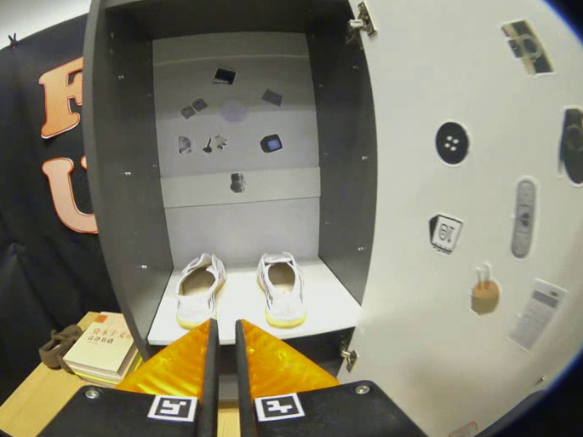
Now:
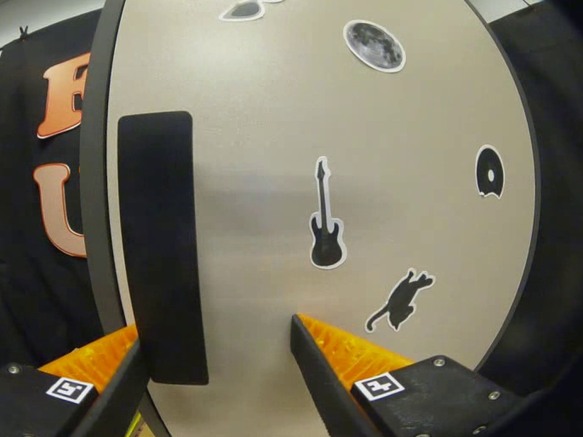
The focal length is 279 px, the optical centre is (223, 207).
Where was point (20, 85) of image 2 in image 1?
[18, 91]
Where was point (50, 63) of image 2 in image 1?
[43, 70]
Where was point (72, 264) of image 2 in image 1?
[82, 239]
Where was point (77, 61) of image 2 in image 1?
[68, 67]
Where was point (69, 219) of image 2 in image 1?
[77, 203]
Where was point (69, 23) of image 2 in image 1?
[55, 29]
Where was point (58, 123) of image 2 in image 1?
[58, 124]
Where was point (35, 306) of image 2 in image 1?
[53, 279]
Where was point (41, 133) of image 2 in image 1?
[44, 133]
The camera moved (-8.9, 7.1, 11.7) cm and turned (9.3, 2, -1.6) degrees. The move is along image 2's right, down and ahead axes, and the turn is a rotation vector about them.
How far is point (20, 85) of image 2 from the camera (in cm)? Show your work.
Same point in image 1: (18, 91)
Lens distortion: too large to triangulate
Depth by eye ~ 65.8 cm
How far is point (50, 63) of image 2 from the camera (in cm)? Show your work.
Same point in image 1: (43, 70)
Lens distortion: too large to triangulate
Depth by eye ~ 66.0 cm
